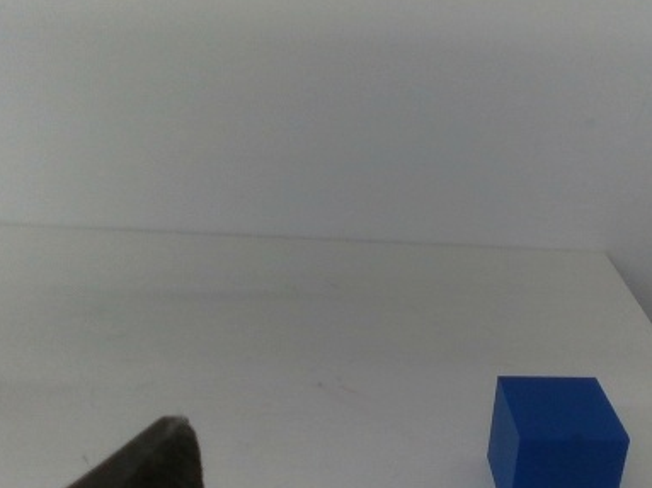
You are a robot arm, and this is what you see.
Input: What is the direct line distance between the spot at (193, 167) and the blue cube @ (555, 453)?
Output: 16.1 in
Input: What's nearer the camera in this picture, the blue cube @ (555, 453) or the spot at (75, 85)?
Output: the blue cube @ (555, 453)
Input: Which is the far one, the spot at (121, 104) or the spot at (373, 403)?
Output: the spot at (121, 104)
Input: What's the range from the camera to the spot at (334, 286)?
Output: 22.8 in
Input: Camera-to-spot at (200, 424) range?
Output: 16.5 in
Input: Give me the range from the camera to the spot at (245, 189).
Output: 25.5 in
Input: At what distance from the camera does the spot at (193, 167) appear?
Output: 25.3 in
